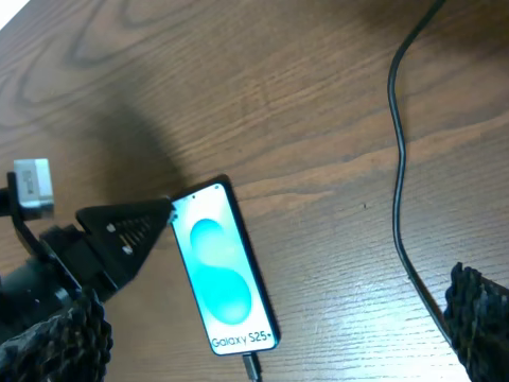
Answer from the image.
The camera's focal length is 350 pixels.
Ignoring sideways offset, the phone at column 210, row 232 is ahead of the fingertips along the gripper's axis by 20.5 cm.
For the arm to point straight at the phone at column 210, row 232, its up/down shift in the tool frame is 10.0 cm down.
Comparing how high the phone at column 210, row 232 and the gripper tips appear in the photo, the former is higher.
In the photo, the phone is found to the left of the gripper.
